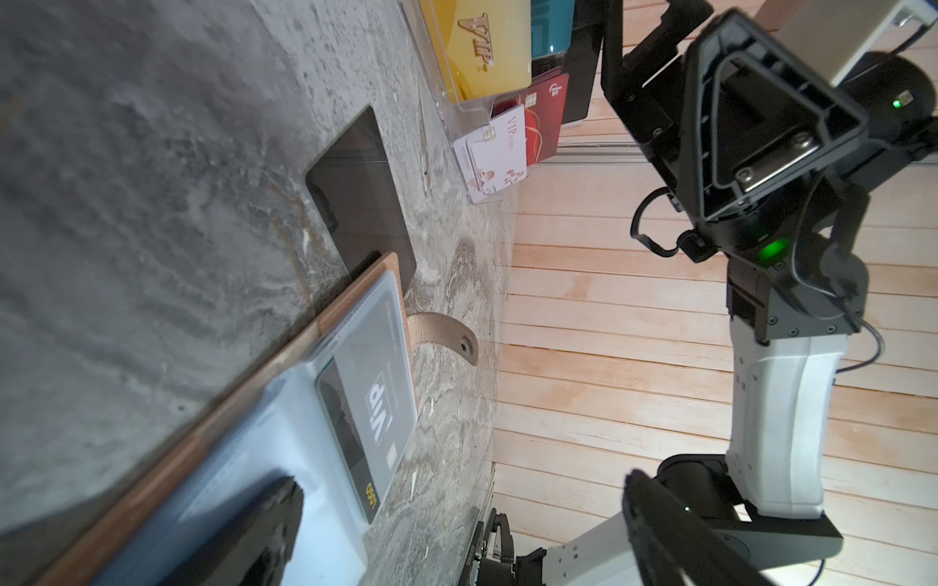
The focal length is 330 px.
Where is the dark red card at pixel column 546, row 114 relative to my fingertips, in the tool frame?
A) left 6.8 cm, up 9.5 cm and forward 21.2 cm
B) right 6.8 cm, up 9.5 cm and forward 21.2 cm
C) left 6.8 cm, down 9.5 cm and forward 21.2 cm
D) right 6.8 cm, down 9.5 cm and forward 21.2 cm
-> B)
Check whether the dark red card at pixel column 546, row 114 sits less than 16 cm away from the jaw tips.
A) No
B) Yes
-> A)
